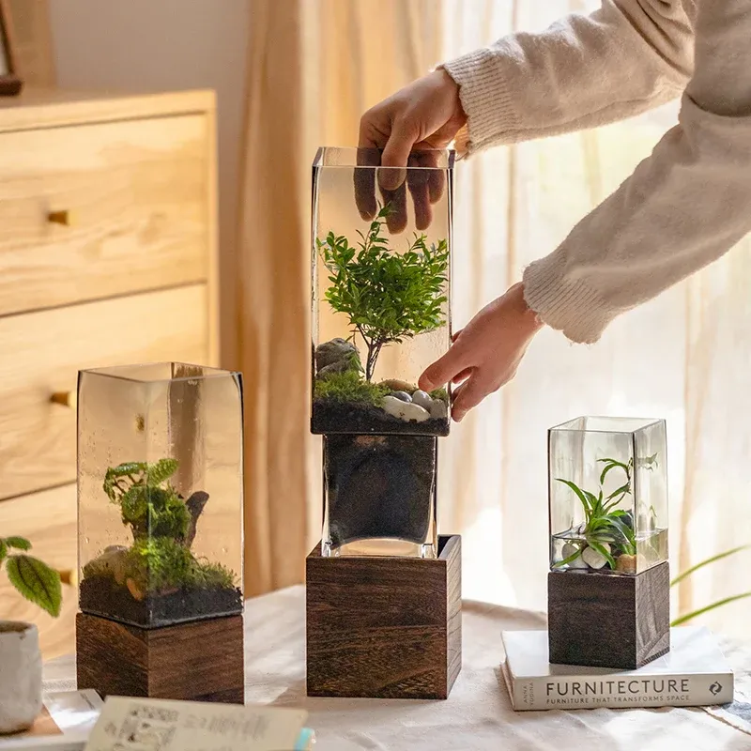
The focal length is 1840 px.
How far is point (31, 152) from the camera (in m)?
2.39
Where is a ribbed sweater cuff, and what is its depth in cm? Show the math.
Position in the image: (482, 99)
Edges: (474, 51), (490, 145)
Size in the image = √((490 − 474)² + (145 − 51)²) = 95 px
Actual size ≈ 10.2 cm
Depth = focal length × actual size / size in the image = 1840 × 10.2 / 95 = 197.6 cm
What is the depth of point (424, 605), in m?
1.81
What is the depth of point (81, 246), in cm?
248.0
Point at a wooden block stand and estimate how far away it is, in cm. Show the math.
Position in the image: (162, 660)
Edges: (76, 654), (243, 664)
Size in the image = √((243 − 76)² + (664 − 654)²) = 167 px
Actual size ≈ 15.6 cm
Depth = focal length × actual size / size in the image = 1840 × 15.6 / 167 = 171.9 cm
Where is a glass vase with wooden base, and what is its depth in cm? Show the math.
Position in the image: (381, 430)
Edges: (377, 152), (385, 697)
Size in the image = √((385 − 377)² + (697 − 152)²) = 545 px
Actual size ≈ 53.4 cm
Depth = focal length × actual size / size in the image = 1840 × 53.4 / 545 = 180.3 cm
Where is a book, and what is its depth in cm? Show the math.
Position in the image: (618, 686)
Edges: (505, 677), (732, 675)
Size in the image = √((732 − 505)² + (677 − 675)²) = 227 px
Actual size ≈ 22.0 cm
Depth = focal length × actual size / size in the image = 1840 × 22.0 / 227 = 178.3 cm
